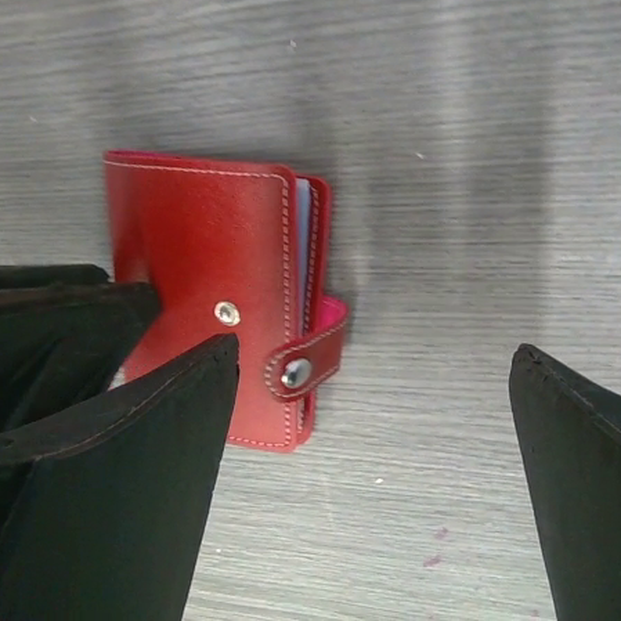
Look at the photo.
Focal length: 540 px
<question>Would the gripper still be short of the red card holder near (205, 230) after advancing 0.058 m in the direction it points?
1: Yes 2: No</question>
<answer>2</answer>
<question>Does the red card holder lie on the left-hand or right-hand side of the gripper?
1: left 2: right</question>
<answer>1</answer>
